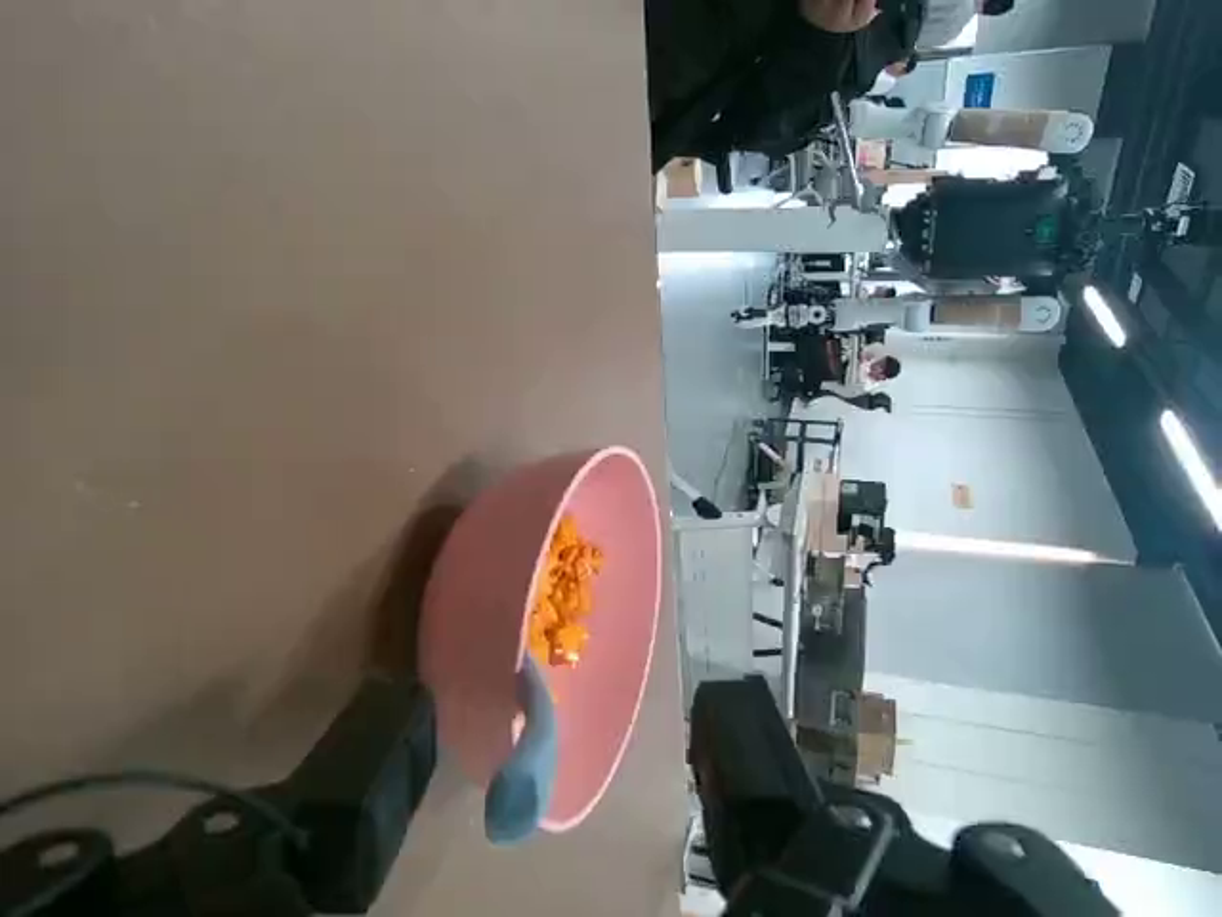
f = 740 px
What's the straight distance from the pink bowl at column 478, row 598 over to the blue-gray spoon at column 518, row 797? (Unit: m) 0.081 m
